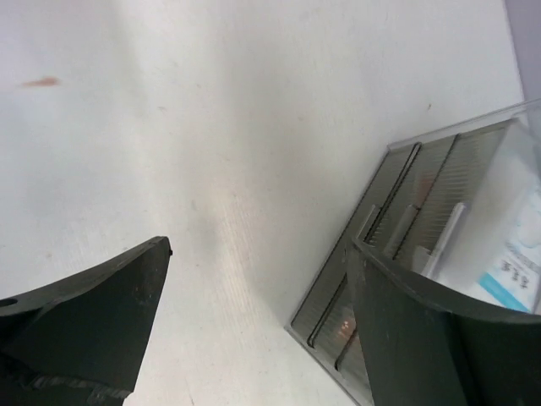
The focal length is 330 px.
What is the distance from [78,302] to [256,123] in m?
0.331

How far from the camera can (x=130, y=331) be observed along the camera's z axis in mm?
109

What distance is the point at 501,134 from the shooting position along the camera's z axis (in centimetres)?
27.6

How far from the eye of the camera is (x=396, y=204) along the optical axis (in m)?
0.351

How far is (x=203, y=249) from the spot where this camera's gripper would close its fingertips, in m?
0.223

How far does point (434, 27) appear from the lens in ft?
1.530

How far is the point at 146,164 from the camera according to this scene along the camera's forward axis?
0.349 meters

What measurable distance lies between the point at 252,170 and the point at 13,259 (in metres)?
0.251

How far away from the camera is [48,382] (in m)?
0.070

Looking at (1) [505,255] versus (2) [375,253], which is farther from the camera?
(1) [505,255]

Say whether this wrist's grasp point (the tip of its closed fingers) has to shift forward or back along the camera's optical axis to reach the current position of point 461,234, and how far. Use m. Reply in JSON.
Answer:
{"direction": "forward", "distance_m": 0.107}

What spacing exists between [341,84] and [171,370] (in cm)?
38.8

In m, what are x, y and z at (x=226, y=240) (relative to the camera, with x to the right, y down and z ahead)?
(-0.049, 0.036, 0.368)

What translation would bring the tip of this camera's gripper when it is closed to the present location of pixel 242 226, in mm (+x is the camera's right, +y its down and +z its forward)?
(-26, 4, 224)

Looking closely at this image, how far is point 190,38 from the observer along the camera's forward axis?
0.370 metres

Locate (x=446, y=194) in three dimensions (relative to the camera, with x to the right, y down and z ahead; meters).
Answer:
(0.154, -0.012, 0.288)

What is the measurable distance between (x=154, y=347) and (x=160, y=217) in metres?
0.134

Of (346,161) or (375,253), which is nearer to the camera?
(375,253)

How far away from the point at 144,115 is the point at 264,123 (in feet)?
0.434

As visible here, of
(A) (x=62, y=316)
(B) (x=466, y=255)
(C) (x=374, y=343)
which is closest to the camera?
(A) (x=62, y=316)

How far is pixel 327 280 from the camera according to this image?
1.241 feet

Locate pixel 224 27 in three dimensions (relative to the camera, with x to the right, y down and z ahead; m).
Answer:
(-0.054, -0.210, 0.382)

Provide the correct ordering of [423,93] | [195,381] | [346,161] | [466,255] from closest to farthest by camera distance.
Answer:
[466,255] < [195,381] < [346,161] < [423,93]

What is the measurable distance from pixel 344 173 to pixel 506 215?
182mm

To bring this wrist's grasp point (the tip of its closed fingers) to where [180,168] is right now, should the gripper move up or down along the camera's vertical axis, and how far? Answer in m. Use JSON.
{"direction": "up", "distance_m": 0.059}

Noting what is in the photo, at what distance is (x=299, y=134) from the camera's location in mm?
400

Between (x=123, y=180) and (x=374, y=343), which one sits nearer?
(x=374, y=343)
